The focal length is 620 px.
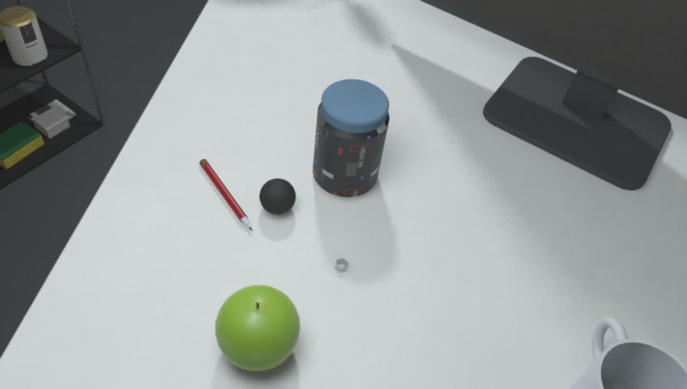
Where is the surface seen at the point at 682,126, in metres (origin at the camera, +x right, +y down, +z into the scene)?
(0.462, -0.092, 0.851)

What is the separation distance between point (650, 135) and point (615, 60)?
0.131m

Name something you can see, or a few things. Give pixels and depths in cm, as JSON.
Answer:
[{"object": "mug", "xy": [629, 363], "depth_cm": 56.4}, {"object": "pen", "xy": [225, 193], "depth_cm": 69.0}, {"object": "jar", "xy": [350, 137], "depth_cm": 63.6}, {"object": "monitor", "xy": [603, 64], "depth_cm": 76.3}]

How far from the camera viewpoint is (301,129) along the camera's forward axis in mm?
778

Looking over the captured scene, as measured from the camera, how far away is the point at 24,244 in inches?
54.61

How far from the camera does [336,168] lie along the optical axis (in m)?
0.674

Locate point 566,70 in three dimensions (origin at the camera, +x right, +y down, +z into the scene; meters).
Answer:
(0.318, -0.177, 0.892)

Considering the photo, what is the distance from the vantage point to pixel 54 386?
545 millimetres

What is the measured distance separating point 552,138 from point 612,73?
0.103m

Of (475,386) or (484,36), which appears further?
(484,36)

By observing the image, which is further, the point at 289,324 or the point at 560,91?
the point at 560,91

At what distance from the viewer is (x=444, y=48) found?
914 millimetres

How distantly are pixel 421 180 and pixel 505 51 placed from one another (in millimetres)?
304

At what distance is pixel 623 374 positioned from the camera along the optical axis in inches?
22.80

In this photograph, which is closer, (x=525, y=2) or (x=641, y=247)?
(x=641, y=247)

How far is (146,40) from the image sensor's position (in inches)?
74.07

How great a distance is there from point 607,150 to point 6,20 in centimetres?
120.7

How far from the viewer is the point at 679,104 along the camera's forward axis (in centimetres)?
74.0
